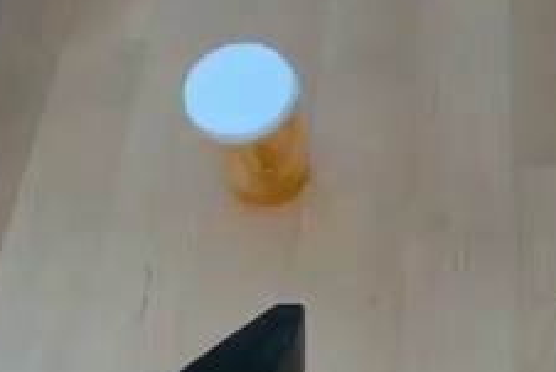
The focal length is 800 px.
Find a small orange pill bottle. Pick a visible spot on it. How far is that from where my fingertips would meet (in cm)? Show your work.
Where the fingertips would meet: pixel (438, 349), depth ≈ 11.0 cm
Small orange pill bottle: pixel (239, 89), depth ≈ 32.0 cm
Forward = object depth - fingertip depth = 32.0 - 11.0 = 21.0 cm
Right of the fingertips ≈ -6.0 cm
Down from the fingertips ≈ -6.7 cm
Total distance = sqrt(forward^2 + right^2 + down^2) = sqrt(21.0^2 + (-6.0)^2 + (-6.7)^2) = 22.8 cm
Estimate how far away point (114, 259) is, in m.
0.364
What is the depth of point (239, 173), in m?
0.344
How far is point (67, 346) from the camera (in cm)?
34.7
